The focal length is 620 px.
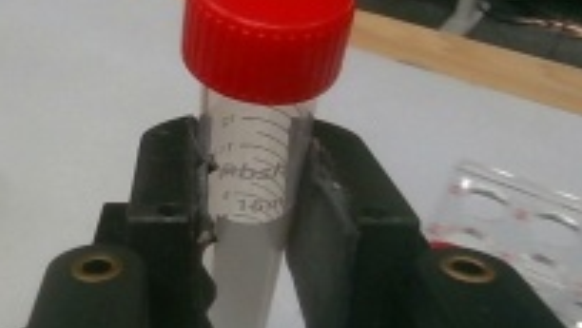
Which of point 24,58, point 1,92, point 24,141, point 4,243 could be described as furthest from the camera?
point 24,58

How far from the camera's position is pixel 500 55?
0.514 meters

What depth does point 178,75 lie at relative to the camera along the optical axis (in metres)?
0.425

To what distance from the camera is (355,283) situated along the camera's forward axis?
0.253 ft

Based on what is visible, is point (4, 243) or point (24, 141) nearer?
point (4, 243)

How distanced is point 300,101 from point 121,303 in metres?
0.030

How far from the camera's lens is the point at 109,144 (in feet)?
1.189

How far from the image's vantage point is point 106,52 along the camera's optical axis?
44.0 cm

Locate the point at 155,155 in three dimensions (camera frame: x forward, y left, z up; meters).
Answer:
(0.085, 0.019, 0.001)

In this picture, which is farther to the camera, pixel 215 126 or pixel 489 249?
pixel 489 249

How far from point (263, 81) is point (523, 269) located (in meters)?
0.187

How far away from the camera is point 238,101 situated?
0.069m

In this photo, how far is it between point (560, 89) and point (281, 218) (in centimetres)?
44.0

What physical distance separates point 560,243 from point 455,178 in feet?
0.140

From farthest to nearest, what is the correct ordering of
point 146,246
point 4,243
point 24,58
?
point 24,58 → point 4,243 → point 146,246

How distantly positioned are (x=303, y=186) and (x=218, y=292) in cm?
2.3

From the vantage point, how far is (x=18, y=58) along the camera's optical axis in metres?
0.427

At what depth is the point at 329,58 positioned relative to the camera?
0.068 m

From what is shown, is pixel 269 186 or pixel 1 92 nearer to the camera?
pixel 269 186

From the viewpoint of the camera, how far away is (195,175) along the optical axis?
0.269 feet

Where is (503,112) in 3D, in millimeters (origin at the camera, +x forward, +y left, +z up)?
(420, -132, 33)

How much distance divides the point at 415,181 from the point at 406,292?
0.290m

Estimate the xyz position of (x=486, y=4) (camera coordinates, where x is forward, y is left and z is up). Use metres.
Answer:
(1.912, -0.558, 0.469)
